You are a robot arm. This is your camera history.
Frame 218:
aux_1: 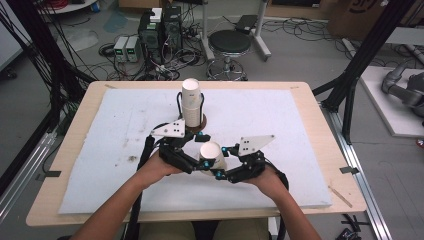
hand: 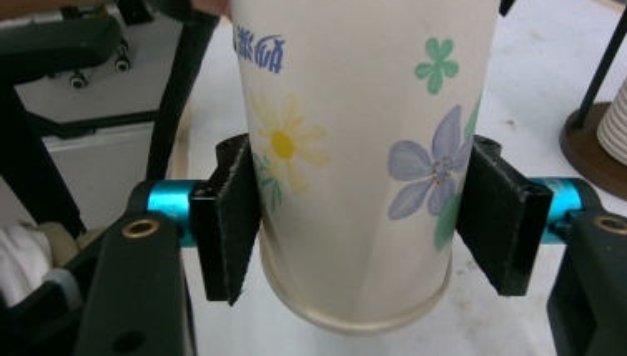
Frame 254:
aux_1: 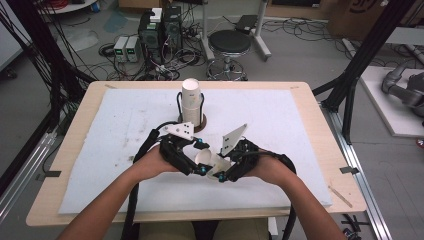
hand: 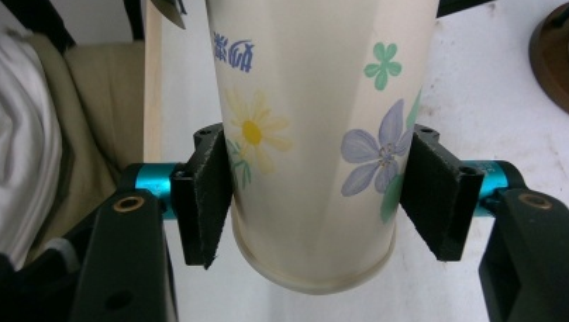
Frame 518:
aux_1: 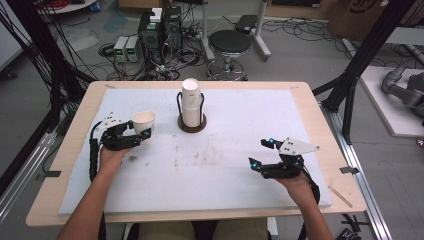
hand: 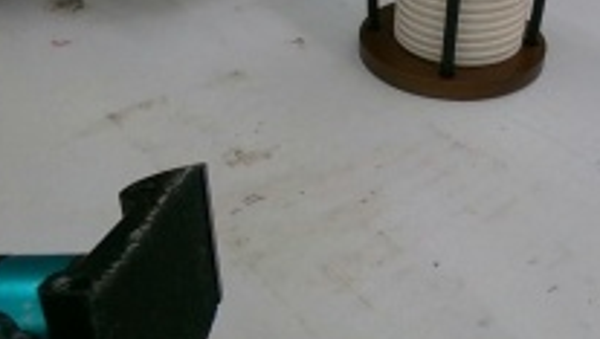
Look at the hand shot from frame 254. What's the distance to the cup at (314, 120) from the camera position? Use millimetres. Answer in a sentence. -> The cup at (314, 120) sits about 73 mm away.
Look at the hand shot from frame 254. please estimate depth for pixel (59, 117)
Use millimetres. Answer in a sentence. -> That's 292 mm.
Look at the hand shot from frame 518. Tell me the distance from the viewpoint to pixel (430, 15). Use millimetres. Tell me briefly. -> About 326 mm from the camera.
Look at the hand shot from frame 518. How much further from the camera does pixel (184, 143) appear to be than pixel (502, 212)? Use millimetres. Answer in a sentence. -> It's 52 mm farther away.
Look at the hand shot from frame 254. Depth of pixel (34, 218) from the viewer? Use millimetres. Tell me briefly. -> About 247 mm from the camera.
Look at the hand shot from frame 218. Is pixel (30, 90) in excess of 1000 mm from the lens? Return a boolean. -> True
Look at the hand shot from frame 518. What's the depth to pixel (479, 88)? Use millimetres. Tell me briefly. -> Roughly 323 mm.
